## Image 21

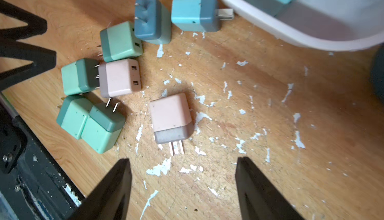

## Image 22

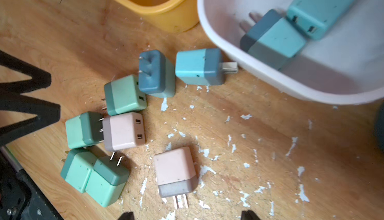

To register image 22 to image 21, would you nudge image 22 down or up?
up
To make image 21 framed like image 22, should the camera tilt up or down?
up
